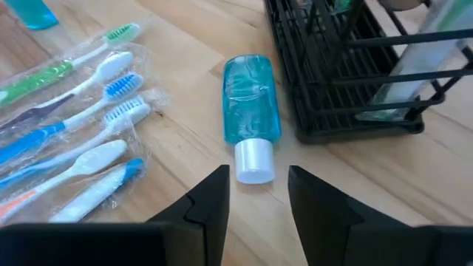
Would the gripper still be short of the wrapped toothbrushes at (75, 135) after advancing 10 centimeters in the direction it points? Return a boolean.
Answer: false
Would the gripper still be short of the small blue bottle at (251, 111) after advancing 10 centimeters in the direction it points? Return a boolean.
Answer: false
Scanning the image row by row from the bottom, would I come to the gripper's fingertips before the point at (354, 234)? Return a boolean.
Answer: false
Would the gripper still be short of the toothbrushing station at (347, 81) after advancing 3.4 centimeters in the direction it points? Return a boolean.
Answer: false
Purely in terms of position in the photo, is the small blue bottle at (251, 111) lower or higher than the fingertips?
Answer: higher
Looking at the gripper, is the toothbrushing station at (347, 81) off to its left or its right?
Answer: right
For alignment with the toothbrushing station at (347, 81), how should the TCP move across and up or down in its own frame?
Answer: right: 4.0 centimeters, then up: 4.0 centimeters
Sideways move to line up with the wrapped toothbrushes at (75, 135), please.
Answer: left: 12.8 centimeters
